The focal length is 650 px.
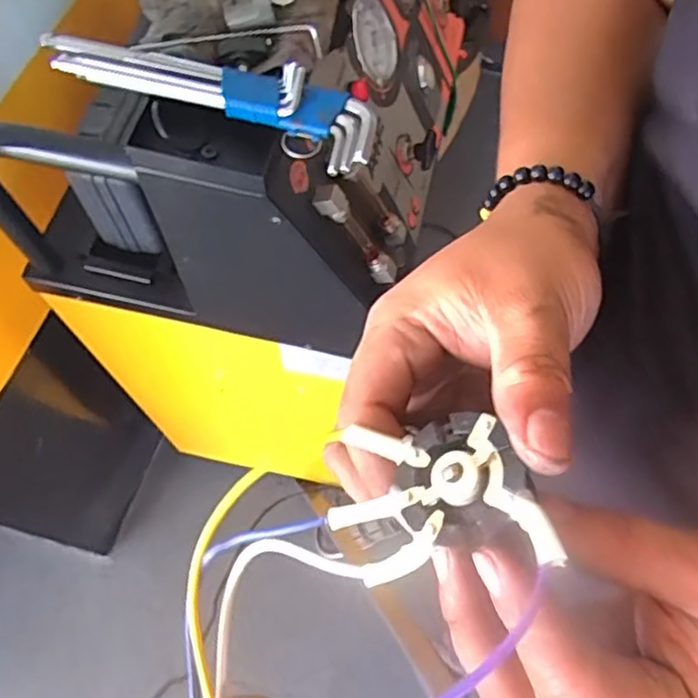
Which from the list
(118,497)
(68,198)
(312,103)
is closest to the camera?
(312,103)

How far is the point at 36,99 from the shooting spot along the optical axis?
2.172 feet

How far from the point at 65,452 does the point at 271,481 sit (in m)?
0.389

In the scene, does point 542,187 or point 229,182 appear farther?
point 229,182

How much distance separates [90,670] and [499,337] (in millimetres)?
1270

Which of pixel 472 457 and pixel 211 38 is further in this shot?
pixel 211 38

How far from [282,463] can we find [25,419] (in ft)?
1.463

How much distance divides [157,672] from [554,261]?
1.257 m

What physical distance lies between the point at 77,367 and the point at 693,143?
3.504 ft

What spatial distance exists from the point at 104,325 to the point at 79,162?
0.474 metres

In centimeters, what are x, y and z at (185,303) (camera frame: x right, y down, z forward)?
(-15.6, -4.5, 64.6)

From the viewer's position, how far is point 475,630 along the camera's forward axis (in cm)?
19.1

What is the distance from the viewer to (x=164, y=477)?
4.314ft

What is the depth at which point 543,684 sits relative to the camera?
173 millimetres

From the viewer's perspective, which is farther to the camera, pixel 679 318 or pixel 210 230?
pixel 210 230

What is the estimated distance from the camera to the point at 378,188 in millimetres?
572

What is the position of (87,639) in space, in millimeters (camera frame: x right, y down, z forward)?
(-463, 520, 1231)

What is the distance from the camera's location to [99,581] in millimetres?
1256

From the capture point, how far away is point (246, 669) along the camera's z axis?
1.161 meters

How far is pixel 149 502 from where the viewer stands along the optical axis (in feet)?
4.244

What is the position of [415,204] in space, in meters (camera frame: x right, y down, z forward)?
(0.067, -0.144, 0.634)

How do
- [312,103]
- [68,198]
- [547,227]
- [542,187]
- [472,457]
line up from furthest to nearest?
[68,198] > [312,103] > [542,187] > [547,227] > [472,457]

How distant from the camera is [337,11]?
0.473 meters
